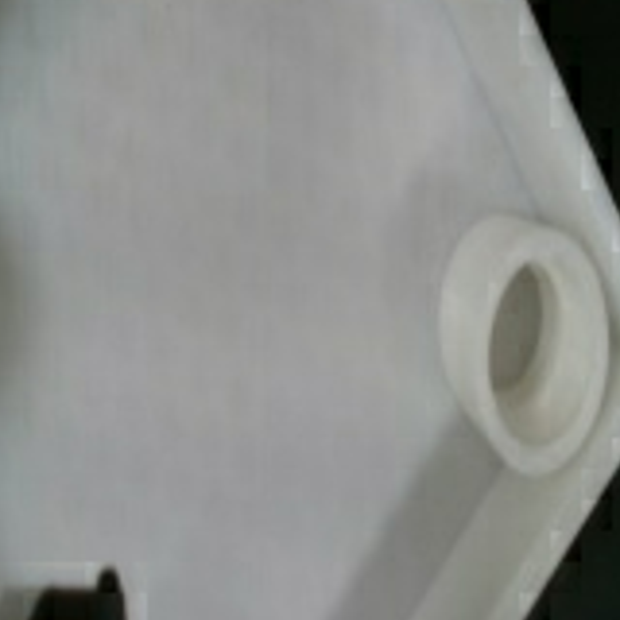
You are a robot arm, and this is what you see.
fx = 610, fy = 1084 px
Input: Point to a corner socket, then give the depth in centimetres.
Output: (532,339), 16.5cm
Input: Is point (540,29) less than 9.3cm away from where the picture was taken? Yes or no?
Output: no
Input: Checking: how far is point (474,447) from my camera right now?
Output: approx. 17.0cm
